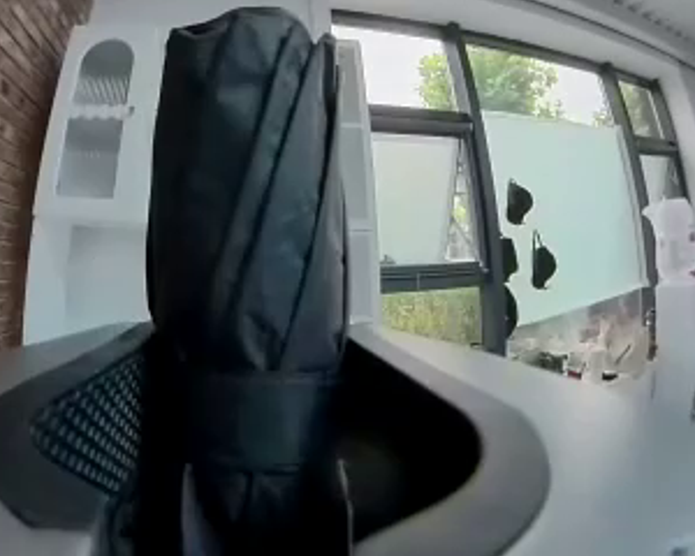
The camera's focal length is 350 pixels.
Seen from the camera, the umbrella at pixel (242, 339) lies at a depth of eight centimetres.
In camera coordinates, the spot at pixel (96, 267) has a depth of one hundred two centimetres.
The photo places the spot at pixel (566, 70) at a depth of two hundred twenty-one centimetres.
Measured from the camera, the spot at pixel (536, 70) is two hundred ten centimetres away.
Comparing the spot at pixel (255, 332) and the spot at pixel (552, 170), the more distant object is the spot at pixel (552, 170).
Of the spot at pixel (538, 40) and the spot at pixel (133, 93), the shallower in depth is the spot at pixel (133, 93).
